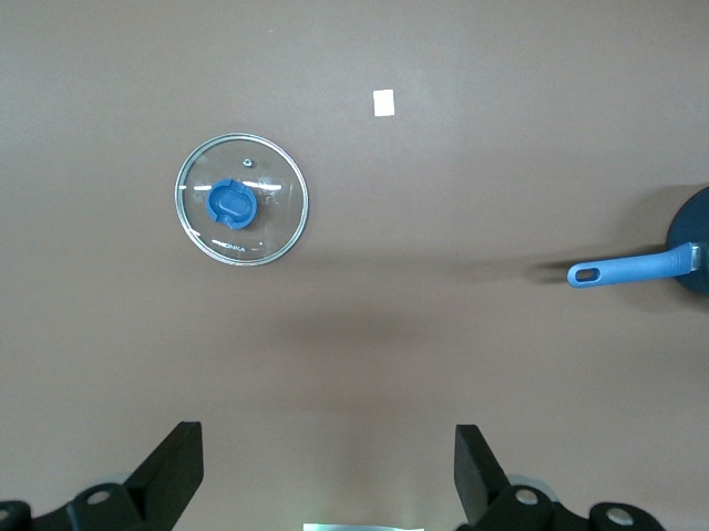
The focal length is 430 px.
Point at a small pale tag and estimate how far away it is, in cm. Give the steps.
Pixel: (384, 102)
Opposite edges: (383, 90), (384, 117)
Size in the image = sqrt((384 - 383)^2 + (117 - 90)^2) = 27 px
Real size: about 3.2 cm
Depth = focal length * real size / size in the image = 430 * 3.2 / 27 = 51.0 cm
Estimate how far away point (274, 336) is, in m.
0.607
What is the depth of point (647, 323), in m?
0.598
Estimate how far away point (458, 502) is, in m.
0.672
